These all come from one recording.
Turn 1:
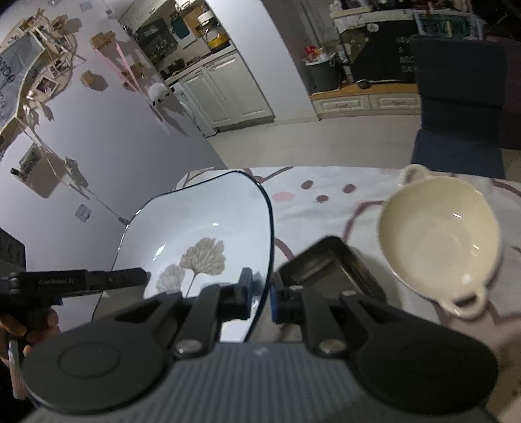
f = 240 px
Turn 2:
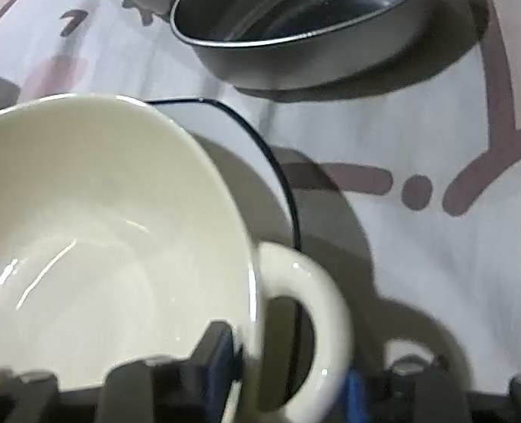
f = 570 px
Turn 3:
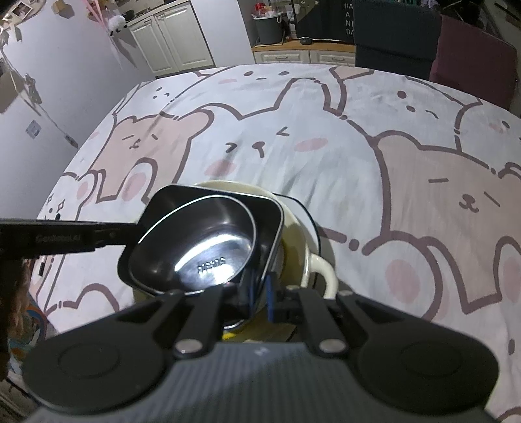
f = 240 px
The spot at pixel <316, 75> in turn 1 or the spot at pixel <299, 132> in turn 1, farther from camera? the spot at pixel <299, 132> in turn 1
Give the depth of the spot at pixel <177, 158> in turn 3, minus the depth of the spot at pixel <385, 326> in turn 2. 7.8 in
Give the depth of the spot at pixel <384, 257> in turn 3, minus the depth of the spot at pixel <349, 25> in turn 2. 1.6 in
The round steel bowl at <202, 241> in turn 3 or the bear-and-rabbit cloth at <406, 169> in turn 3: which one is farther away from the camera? the bear-and-rabbit cloth
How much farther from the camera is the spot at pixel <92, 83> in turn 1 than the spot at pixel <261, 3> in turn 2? 16.2 in
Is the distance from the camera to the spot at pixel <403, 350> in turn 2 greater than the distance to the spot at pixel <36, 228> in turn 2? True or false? false
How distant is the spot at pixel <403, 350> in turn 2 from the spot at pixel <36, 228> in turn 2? 5.9 in
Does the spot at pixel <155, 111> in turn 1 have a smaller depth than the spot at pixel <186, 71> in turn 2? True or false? false
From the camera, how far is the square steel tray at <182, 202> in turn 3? 8.2 in
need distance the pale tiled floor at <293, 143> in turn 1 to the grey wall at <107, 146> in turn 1 59.7 in
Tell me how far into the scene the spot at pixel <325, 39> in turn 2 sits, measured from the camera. 8.1 in
